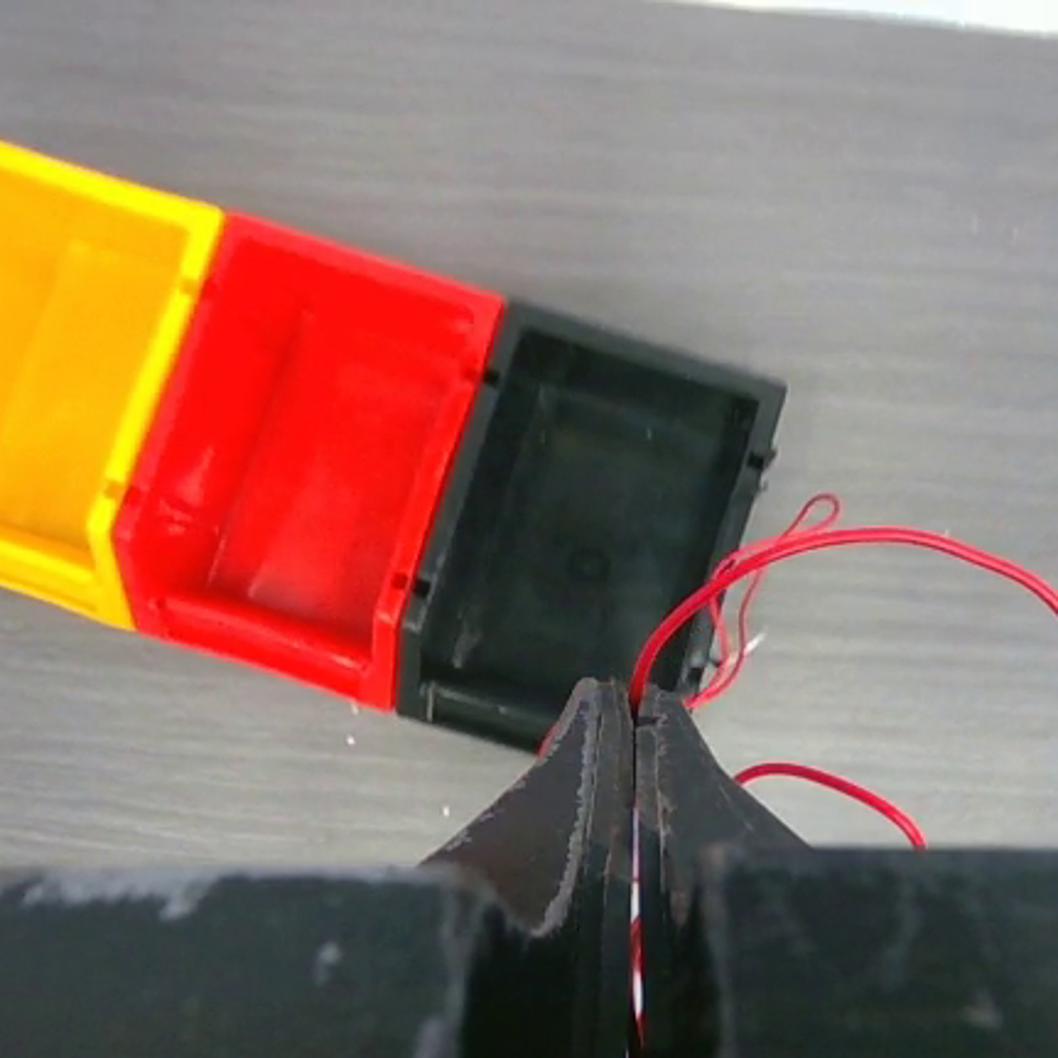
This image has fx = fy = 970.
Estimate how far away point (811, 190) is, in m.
0.480
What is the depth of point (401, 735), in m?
0.453
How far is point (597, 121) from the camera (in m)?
0.481
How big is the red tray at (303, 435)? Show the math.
Actual size ≈ 17.9 cm
Opposite edges: (240, 660), (365, 257)
Size in pixels = sqrt((365 - 240)^2 + (660 - 257)^2) = 422 px
